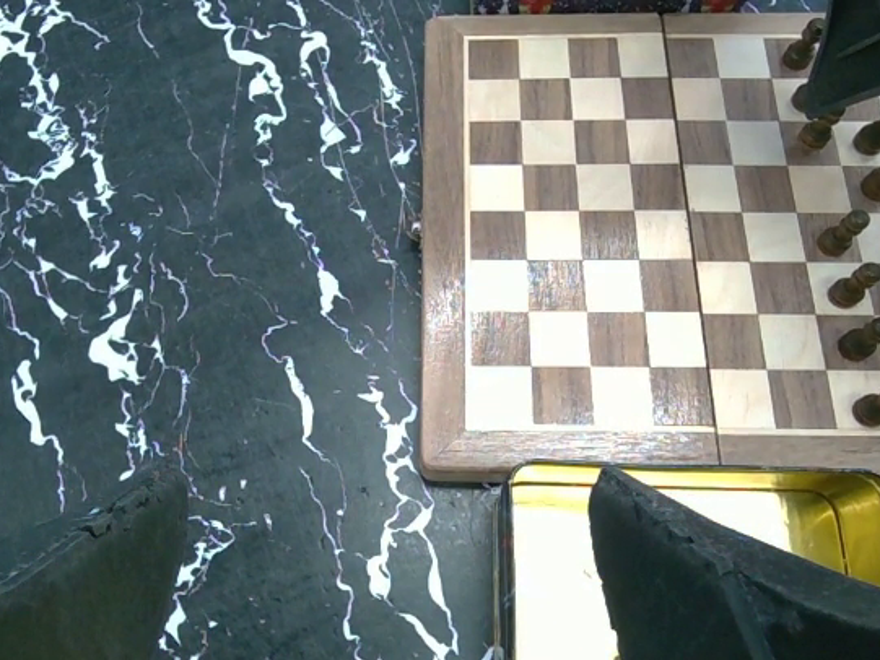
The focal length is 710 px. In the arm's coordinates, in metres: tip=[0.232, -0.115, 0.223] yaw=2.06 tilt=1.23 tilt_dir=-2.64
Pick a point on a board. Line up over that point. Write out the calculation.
Board: at (636, 325)
Spot straight below the gripper: (403, 578)
Gap right in the image ≈ 0.121 m
Gap up in the image ≈ 0.123 m
Image right, in the arm's axes = (cos(yaw), sin(yaw)) = (cos(2.06), sin(2.06)) = (-0.470, 0.883)
Image up, in the arm's axes = (-sin(yaw), cos(yaw)) = (-0.883, -0.470)
Move = gap right × image right + gap up × image up = 0.121 × (-0.470, 0.883) + 0.123 × (-0.883, -0.470) = (-0.165, 0.049) m
New position = tip + move = (0.232, -0.115) + (-0.165, 0.049) = (0.067, -0.066) m
Length of the move = √((-0.165)² + 0.049²) = 0.172 m
Lined up before the move (within 0.02 m)? 0.172 ≥ 0.02, so no
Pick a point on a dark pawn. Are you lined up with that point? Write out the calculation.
Dark pawn: at (877, 407)
Spot straight below the gripper: (403, 578)
Gap right in the image ≈ 0.225 m
Gap up in the image ≈ 0.073 m
Image right, in the arm's axes = (cos(yaw), sin(yaw)) = (cos(2.06), sin(2.06)) = (-0.470, 0.883)
Image up, in the arm's axes = (-sin(yaw), cos(yaw)) = (-0.883, -0.470)
Move = gap right × image right + gap up × image up = 0.225 × (-0.470, 0.883) + 0.073 × (-0.883, -0.470) = (-0.170, 0.164) m
New position = tip + move = (0.232, -0.115) + (-0.170, 0.164) = (0.062, 0.049) m
Length of the move = √((-0.170)² + 0.164²) = 0.236 m
Lined up (within 0.02 m)? 0.236 ≥ 0.02, so no
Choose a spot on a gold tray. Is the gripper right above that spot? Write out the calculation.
Gold tray: at (819, 512)
Spot straight below the gripper: (403, 578)
Gap right in the image ≈ 0.203 m
Gap up in the image ≈ 0.029 m
Image right, in the arm's axes = (cos(yaw), sin(yaw)) = (cos(2.06), sin(2.06)) = (-0.470, 0.883)
Image up, in the arm's axes = (-sin(yaw), cos(yaw)) = (-0.883, -0.470)
Move = gap right × image right + gap up × image up = 0.203 × (-0.470, 0.883) + 0.029 × (-0.883, -0.470) = (-0.121, 0.166) m
New position = tip + move = (0.232, -0.115) + (-0.121, 0.166) = (0.111, 0.051) m
Length of the move = √((-0.121)² + 0.166²) = 0.205 m
Lined up (within 0.02 m)? 0.205 ≥ 0.02, so no
